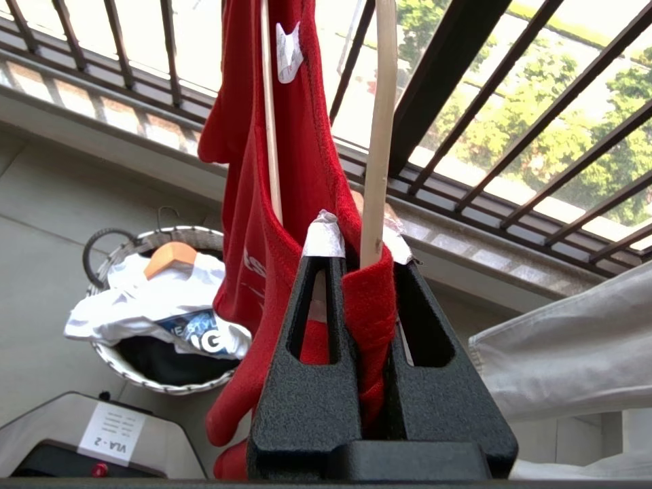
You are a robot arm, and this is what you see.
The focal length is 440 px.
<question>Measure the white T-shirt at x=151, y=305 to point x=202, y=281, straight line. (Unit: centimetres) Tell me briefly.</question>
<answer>Straight-line distance, the white T-shirt at x=151, y=305 to point x=202, y=281: 10.6cm.</answer>
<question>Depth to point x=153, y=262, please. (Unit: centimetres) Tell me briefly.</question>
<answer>The range from the camera to point x=153, y=262 is 82.5cm.</answer>
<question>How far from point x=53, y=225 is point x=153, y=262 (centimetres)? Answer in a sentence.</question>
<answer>A straight line from point x=153, y=262 to point x=53, y=225 would be 37.4cm long.</answer>
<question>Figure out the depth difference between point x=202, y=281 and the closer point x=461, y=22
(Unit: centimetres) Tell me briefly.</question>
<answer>Measured from the camera, point x=202, y=281 sits behind point x=461, y=22 by 25.4cm.</answer>
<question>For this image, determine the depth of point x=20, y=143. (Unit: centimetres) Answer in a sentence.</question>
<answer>From where the picture was taken, point x=20, y=143 is about 106.2cm away.</answer>
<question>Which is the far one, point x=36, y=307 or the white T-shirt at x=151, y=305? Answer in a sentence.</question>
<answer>Measured from the camera, the farther of point x=36, y=307 and the white T-shirt at x=151, y=305 is point x=36, y=307.</answer>
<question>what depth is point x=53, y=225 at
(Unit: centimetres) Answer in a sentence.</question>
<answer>Judging by eye, point x=53, y=225 is 102.0cm from the camera.</answer>
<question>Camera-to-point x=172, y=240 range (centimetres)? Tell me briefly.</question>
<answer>The camera is separated from point x=172, y=240 by 88.0cm.</answer>
